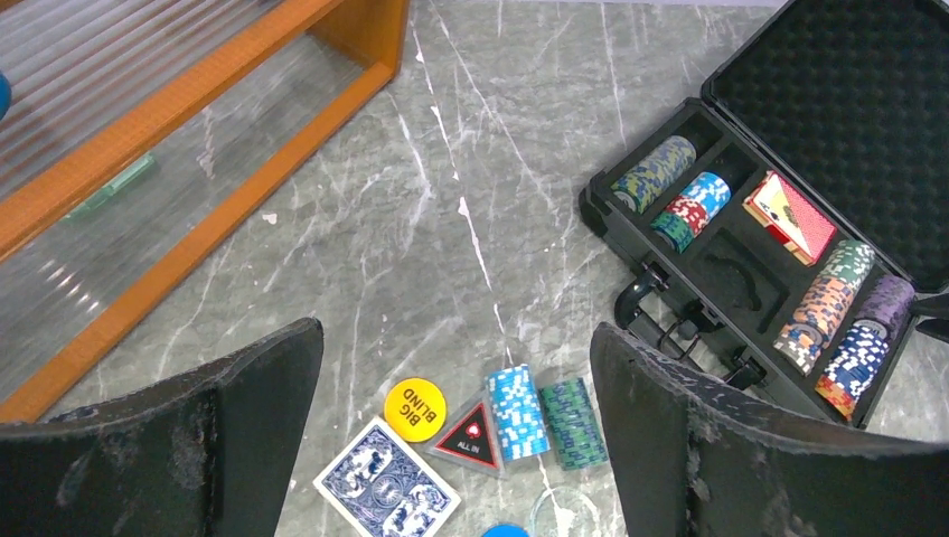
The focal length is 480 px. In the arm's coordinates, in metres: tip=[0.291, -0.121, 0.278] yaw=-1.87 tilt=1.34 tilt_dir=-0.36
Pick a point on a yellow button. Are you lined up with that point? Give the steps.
Yellow button: pixel (413, 399)
Going straight down, the gripper lands at: (384, 430)
Gap right in the picture ≈ 0.022 m
Gap up in the picture ≈ 0.027 m
Picture right, in the arm's axes = (cos(yaw), sin(yaw)) = (cos(-1.87), sin(-1.87)) = (-0.295, -0.956)
Picture up, in the arm's axes = (-sin(yaw), cos(yaw)) = (0.956, -0.295)
Move = gap right · picture right + gap up · picture up = 0.022 · (-0.295, -0.956) + 0.027 · (0.956, -0.295) = (0.019, -0.029) m
Goal = tip + move = (0.291, -0.121) + (0.019, -0.029) = (0.310, -0.150) m
Length of the move = √(0.019² + (-0.029)²) = 0.035 m
Lined up (within 0.02 m)? 0.035 ≥ 0.02, so no
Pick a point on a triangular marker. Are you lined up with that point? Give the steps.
Triangular marker: pixel (466, 444)
Going straight down, the gripper lands at: (384, 430)
Gap right in the picture ≈ 0.066 m
Gap up in the picture ≈ -0.007 m
Picture right, in the arm's axes = (cos(yaw), sin(yaw)) = (cos(-1.87), sin(-1.87)) = (-0.295, -0.956)
Picture up, in the arm's axes = (-sin(yaw), cos(yaw)) = (0.956, -0.295)
Move = gap right · picture right + gap up · picture up = 0.066 · (-0.295, -0.956) + (-0.007) · (0.956, -0.295) = (-0.026, -0.061) m
Goal = tip + move = (0.291, -0.121) + (-0.026, -0.061) = (0.265, -0.182) m
Length of the move = √((-0.026)² + (-0.061)²) = 0.066 m
Lined up (within 0.02 m)? 0.066 ≥ 0.02, so no
